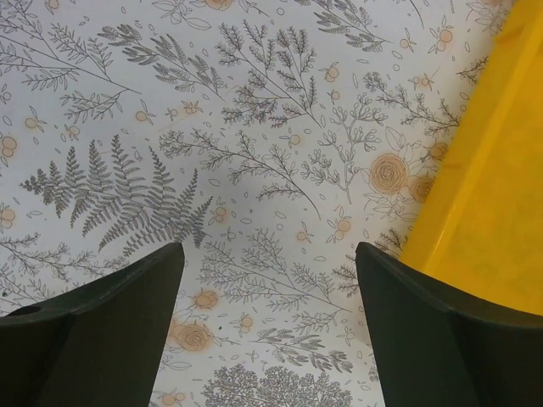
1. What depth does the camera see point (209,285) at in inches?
12.2
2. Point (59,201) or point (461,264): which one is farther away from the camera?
point (461,264)
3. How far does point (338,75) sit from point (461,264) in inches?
9.0
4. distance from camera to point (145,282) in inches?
4.1
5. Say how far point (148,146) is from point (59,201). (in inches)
3.5
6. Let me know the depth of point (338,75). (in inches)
11.9
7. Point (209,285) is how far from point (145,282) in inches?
8.3
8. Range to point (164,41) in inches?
10.9
